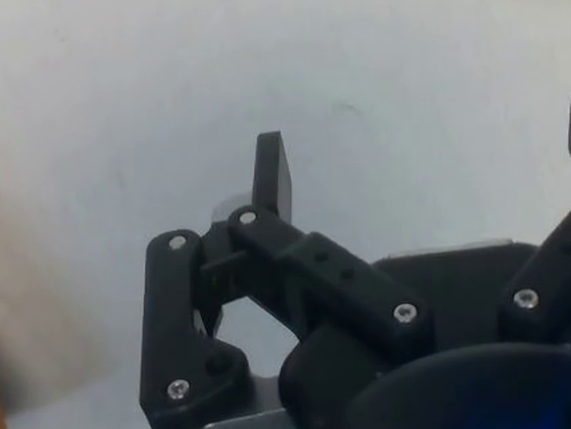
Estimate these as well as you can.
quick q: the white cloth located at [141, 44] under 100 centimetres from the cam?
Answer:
yes
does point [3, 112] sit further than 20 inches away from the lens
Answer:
no
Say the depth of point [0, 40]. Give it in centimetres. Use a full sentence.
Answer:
Point [0, 40] is at a depth of 40.9 centimetres.
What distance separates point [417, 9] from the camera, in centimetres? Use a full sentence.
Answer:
The distance from the camera to point [417, 9] is 41.7 centimetres.
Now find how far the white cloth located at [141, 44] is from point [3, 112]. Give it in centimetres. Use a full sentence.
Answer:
The distance separating point [3, 112] and the white cloth located at [141, 44] is roughly 8.1 centimetres.
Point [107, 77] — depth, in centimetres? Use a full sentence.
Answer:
In this image, the depth of point [107, 77] is roughly 42.4 centimetres.
